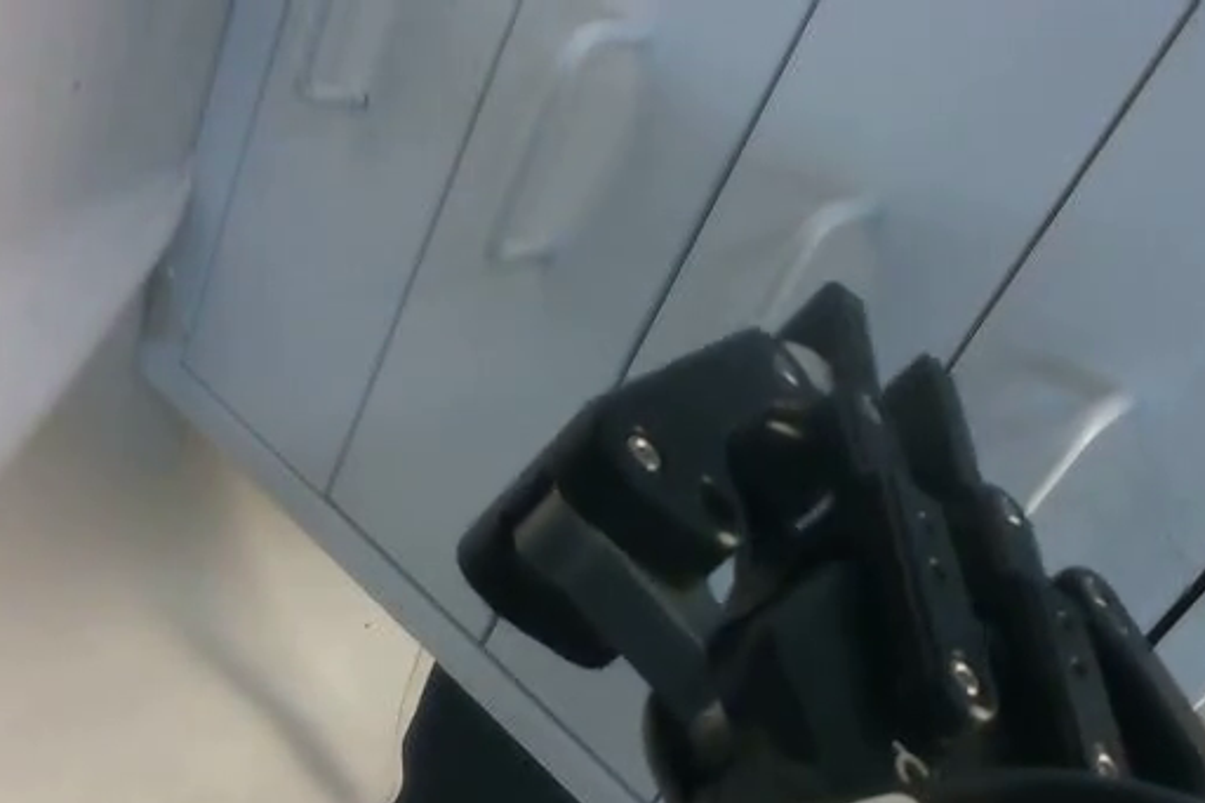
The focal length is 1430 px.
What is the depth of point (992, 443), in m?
0.334
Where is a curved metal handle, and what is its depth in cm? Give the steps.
Location: (841, 213)
Edge pixels: (763, 307), (856, 198)
Apparent size = sqrt((856 - 763)^2 + (307 - 198)^2) = 143 px
Real size ≈ 3.5 cm
Depth = focal length * real size / apparent size = 1430 * 3.5 / 143 = 35.0 cm
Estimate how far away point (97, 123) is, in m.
0.431
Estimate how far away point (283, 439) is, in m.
0.488
